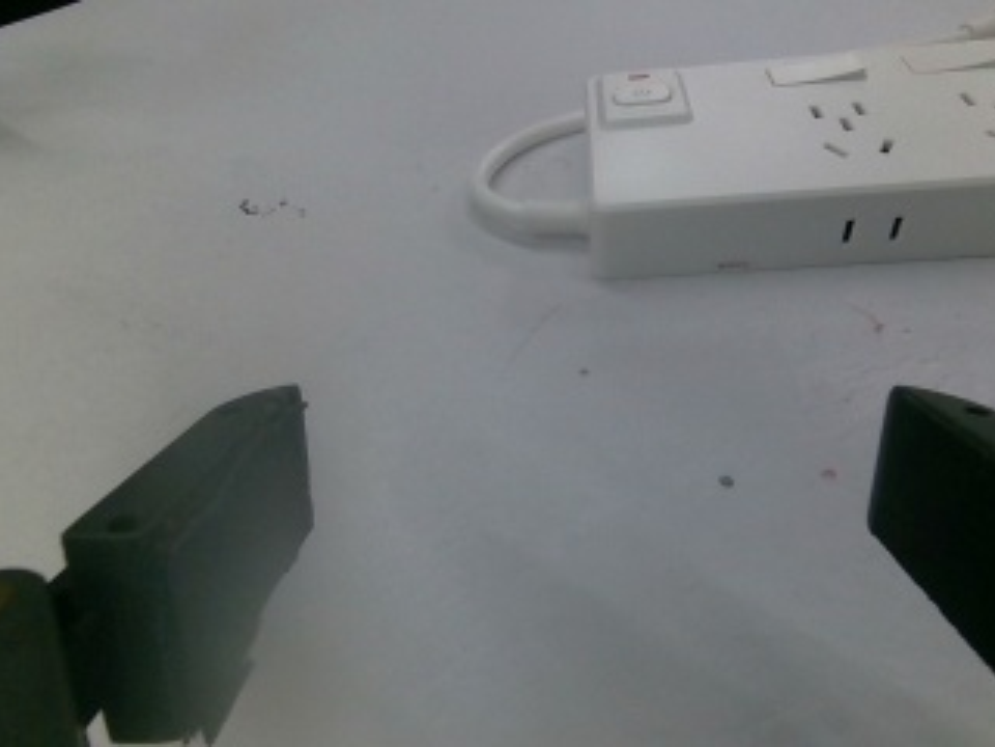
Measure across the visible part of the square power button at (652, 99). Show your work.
Real size ≈ 2.8 cm
Edges: (598, 99), (685, 99)
Size in pixels = 685 - 598 = 87 px
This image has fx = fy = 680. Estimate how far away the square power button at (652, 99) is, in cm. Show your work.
Depth = focal length · real size / size in pixels = 680 · 2.8 / 87 = 21.9 cm
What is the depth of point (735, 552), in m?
0.137
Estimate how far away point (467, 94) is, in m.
0.297
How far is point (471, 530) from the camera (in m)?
0.148
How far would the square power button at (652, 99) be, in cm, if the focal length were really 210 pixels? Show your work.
Depth = focal length · real size / size in pixels = 210 · 2.8 / 87 = 6.8 cm
